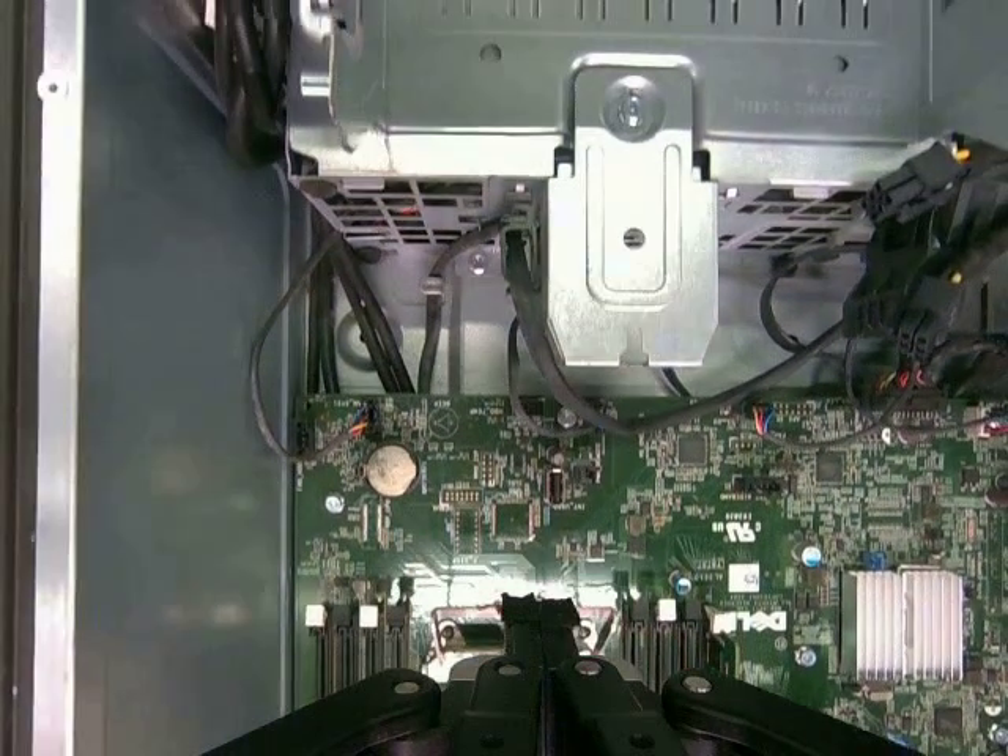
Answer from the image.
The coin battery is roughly 2.0 cm across.
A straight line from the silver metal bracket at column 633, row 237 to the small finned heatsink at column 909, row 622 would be 20.3 cm long.
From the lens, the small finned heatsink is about 25.1 cm away.
